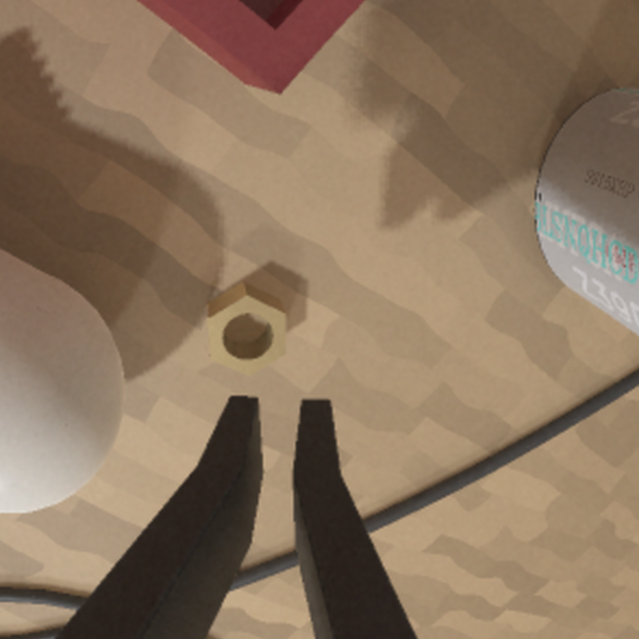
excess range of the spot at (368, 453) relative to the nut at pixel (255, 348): 0.03 m
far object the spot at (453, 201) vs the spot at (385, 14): The spot at (453, 201)
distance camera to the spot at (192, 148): 0.14 m
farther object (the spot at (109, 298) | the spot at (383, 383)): The spot at (383, 383)
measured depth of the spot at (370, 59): 0.14 m
